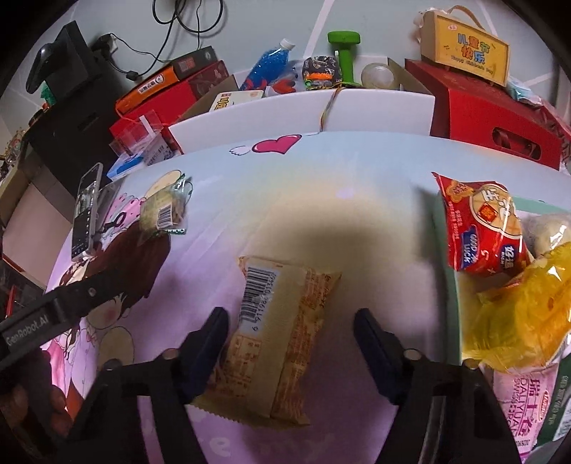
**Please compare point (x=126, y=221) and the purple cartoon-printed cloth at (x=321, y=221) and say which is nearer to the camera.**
purple cartoon-printed cloth at (x=321, y=221)

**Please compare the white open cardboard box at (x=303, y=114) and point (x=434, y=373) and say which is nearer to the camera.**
point (x=434, y=373)

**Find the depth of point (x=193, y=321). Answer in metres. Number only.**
0.143

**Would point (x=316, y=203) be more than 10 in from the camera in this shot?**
no

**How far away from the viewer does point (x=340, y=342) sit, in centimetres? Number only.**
11.7

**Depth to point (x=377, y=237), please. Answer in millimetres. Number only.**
146

